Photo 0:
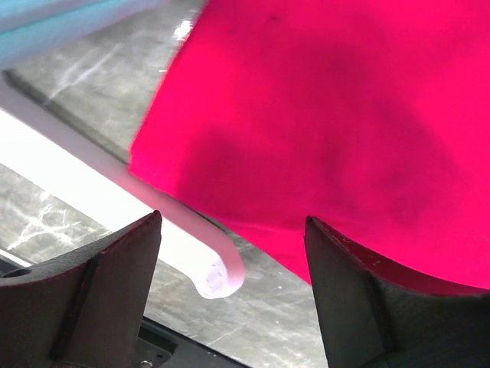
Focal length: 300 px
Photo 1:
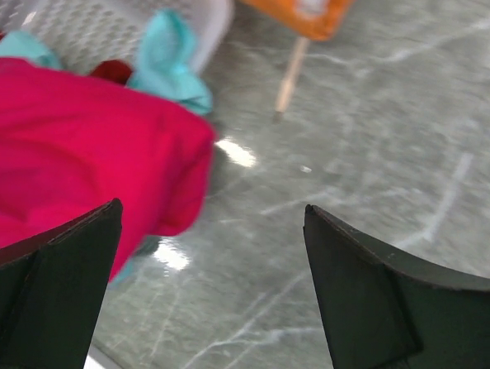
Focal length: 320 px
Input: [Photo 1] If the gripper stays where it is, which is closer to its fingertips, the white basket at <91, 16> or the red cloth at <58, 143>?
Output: The red cloth
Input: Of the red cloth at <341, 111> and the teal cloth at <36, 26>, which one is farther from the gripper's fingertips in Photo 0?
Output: The teal cloth
